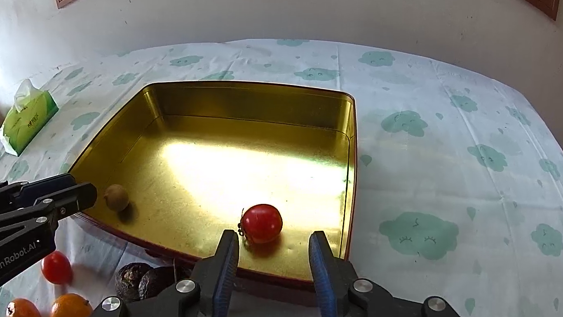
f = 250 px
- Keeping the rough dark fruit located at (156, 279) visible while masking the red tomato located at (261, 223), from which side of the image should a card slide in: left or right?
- Right
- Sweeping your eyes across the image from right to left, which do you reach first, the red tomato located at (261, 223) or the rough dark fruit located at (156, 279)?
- The red tomato
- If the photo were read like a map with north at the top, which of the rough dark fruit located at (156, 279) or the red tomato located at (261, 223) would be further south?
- The rough dark fruit
